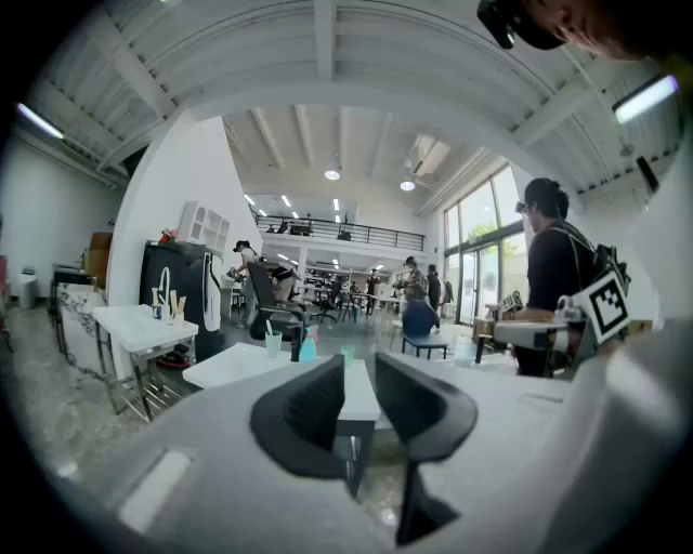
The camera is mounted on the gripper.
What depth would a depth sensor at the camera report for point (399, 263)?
6.73 m.
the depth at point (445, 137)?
3.68 m.
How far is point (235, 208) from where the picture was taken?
2.90 m.
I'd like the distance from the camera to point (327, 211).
7.44 m.
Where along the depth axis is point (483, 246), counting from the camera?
3.77 m.
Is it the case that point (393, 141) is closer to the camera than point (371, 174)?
Yes.
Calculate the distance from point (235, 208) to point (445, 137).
6.00 m.
